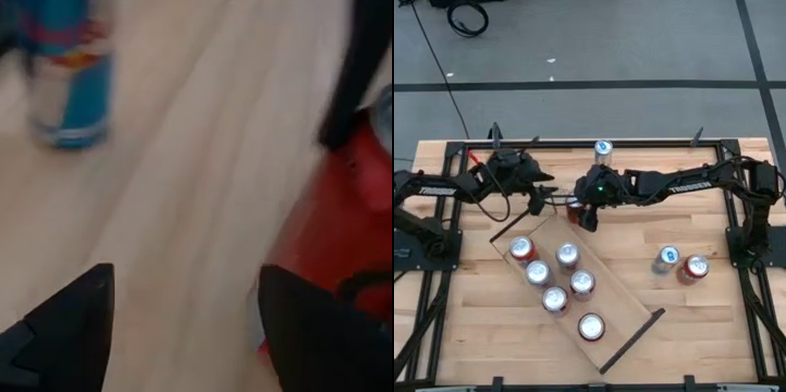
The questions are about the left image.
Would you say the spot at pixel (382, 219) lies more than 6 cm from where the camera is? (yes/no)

Yes.

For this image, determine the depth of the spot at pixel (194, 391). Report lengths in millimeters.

192

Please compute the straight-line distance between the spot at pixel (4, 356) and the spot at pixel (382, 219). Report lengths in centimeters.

10.4

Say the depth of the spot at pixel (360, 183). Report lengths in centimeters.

13.0

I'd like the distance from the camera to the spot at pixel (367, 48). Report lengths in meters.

0.136

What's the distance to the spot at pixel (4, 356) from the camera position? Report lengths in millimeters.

59

